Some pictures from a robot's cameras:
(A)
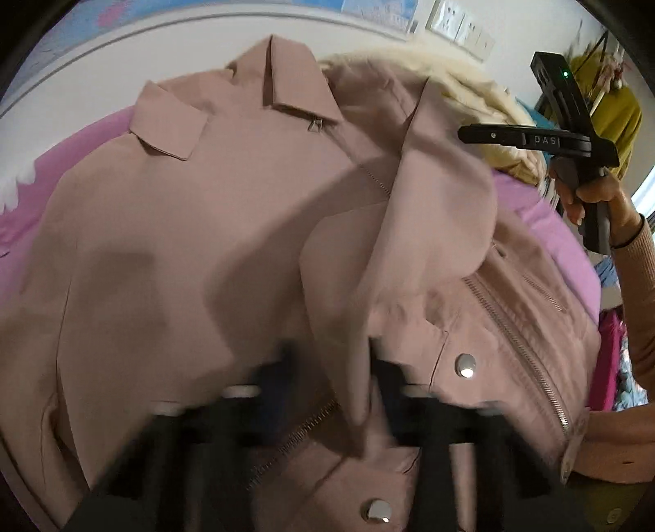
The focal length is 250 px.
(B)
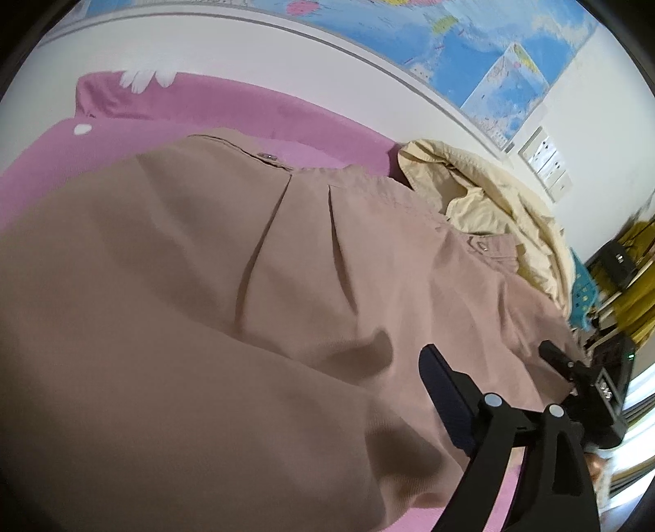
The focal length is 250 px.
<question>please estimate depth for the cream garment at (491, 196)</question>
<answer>About 269 mm</answer>
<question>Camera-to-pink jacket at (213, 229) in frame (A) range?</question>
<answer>About 134 mm</answer>
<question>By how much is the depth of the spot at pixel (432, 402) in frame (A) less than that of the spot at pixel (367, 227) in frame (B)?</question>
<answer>71 mm</answer>
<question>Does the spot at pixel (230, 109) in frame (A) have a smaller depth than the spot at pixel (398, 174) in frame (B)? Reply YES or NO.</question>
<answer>YES</answer>
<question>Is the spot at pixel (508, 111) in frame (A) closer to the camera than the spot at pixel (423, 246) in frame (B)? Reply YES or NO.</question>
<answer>NO</answer>
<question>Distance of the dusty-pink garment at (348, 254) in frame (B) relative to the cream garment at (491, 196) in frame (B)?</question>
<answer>About 273 mm</answer>
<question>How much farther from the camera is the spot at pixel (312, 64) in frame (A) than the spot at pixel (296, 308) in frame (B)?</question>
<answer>77 mm</answer>
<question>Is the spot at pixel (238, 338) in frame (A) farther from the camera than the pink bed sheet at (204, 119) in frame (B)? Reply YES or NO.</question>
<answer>NO</answer>
